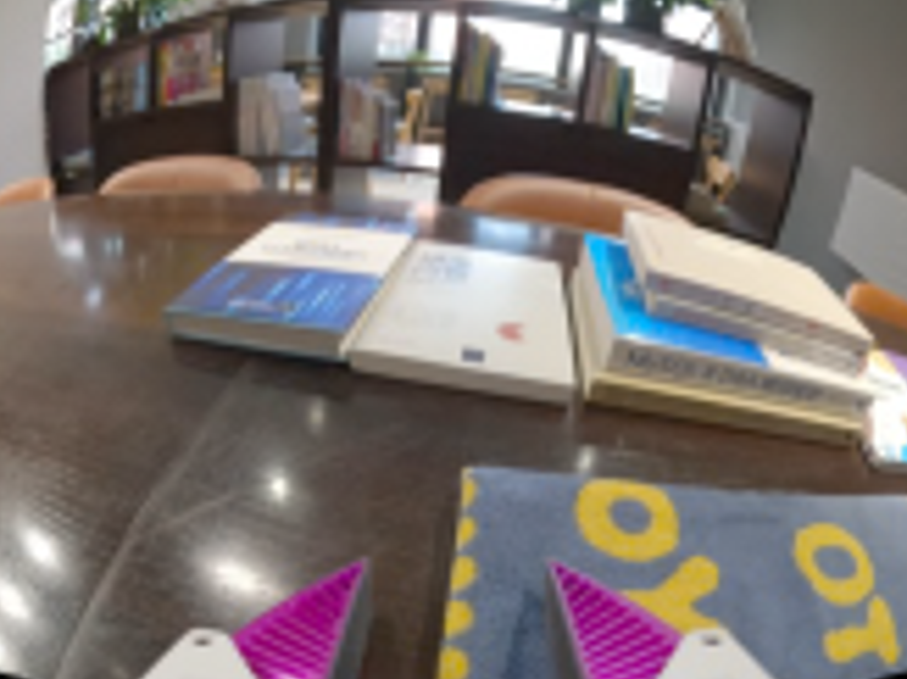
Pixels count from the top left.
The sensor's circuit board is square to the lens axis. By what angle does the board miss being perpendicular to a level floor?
Around 32 degrees

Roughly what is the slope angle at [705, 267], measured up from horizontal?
Around 2 degrees

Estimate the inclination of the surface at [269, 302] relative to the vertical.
Around 87 degrees

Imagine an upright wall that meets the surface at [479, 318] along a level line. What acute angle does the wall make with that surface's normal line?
Around 1 degree

